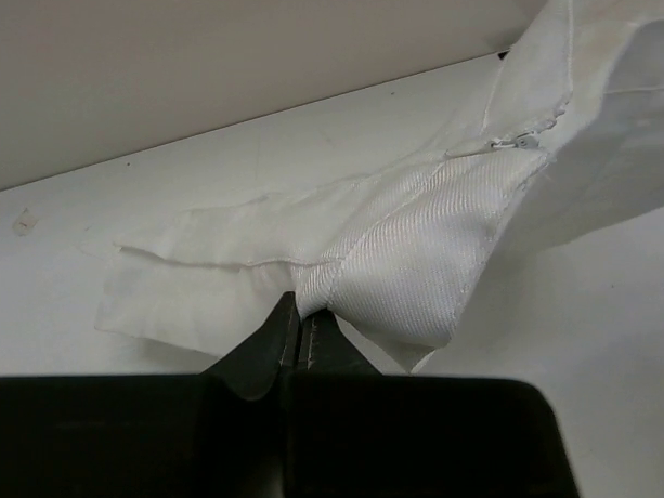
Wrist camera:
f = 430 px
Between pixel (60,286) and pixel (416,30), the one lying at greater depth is pixel (416,30).
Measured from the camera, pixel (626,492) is 18.1 inches away.
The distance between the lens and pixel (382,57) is 23.4 inches.
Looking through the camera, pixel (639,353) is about 20.6 inches away.
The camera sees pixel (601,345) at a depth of 20.5 inches.
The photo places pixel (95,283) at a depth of 18.3 inches.
